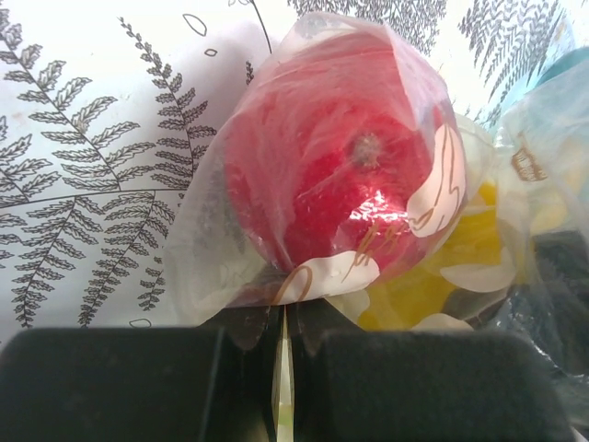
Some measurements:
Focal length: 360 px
Question: Quick check: how far is pixel (168, 82) from the red tomato seen at (340, 176)? Answer in a sentence.
Answer: As the crow flies, pixel (168, 82) to the red tomato seen at (340, 176) is 6.5 cm.

Question: depth of pixel (207, 131)
Answer in a sentence.
Answer: From the lens, pixel (207, 131) is about 12.7 cm away.

Question: How far from pixel (361, 83) is pixel (78, 427)? Answer in a sentence.
Answer: The 3D distance between pixel (78, 427) and pixel (361, 83) comes to 9.1 cm.

Question: closer one? pixel (74, 241) / the red tomato seen at (340, 176)
Answer in a sentence.
Answer: Looking at pixel (74, 241) and the red tomato seen at (340, 176), what sits nearer the lens is the red tomato seen at (340, 176).

